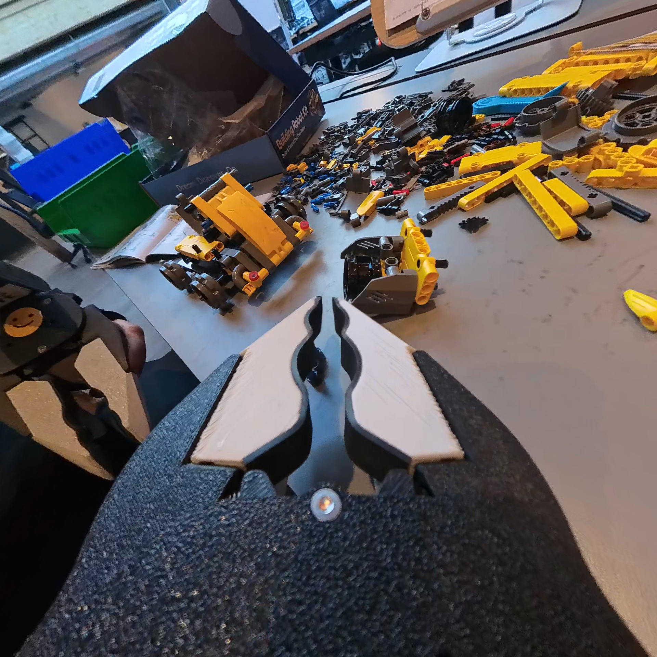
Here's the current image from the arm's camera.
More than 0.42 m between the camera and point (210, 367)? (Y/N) N.
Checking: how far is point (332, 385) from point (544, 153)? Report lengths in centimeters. About 23.0 cm.
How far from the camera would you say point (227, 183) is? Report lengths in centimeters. About 22.1 cm.
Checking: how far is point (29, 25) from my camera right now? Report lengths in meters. About 4.210 m.
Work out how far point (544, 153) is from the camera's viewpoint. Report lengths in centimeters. About 20.3 cm.
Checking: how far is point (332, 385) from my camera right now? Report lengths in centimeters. About 15.9 cm.
